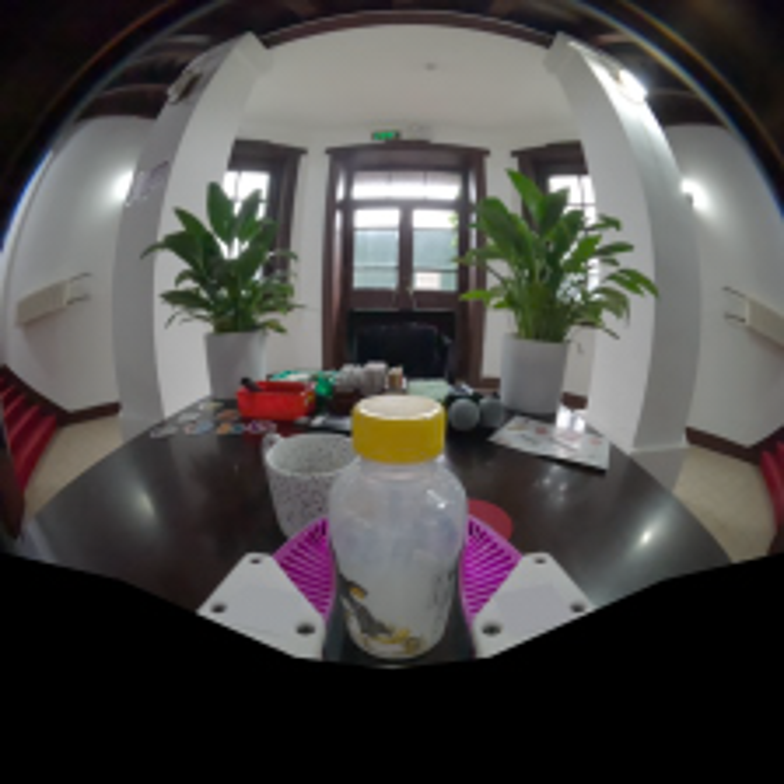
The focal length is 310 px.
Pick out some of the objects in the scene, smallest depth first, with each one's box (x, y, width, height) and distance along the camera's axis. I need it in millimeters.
1. red round coaster: [469, 497, 45, 42]; 303 mm
2. white speckled mug: [262, 434, 95, 105]; 314 mm
3. red plastic basket: [234, 382, 81, 38]; 539 mm
4. potted green plant: [140, 182, 161, 217]; 558 mm
5. potted green plant: [455, 172, 203, 244]; 616 mm
6. black chair: [354, 322, 101, 60]; 1067 mm

